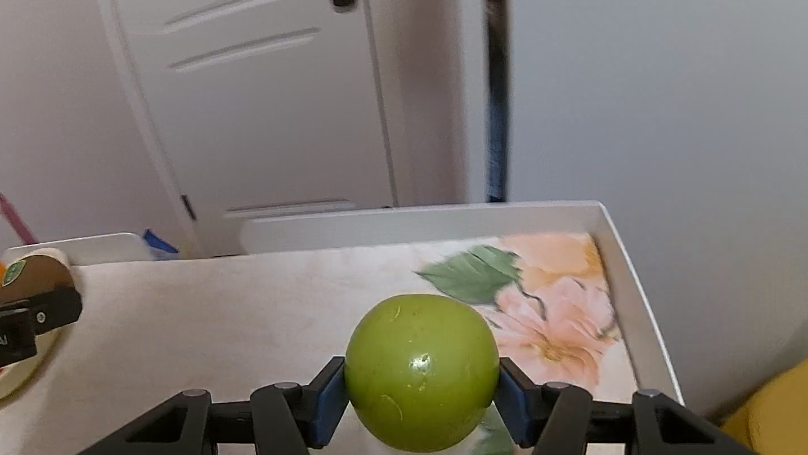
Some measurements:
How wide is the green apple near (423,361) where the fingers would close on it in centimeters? 4.6 centimetres
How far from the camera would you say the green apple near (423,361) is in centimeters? 11.2 centimetres
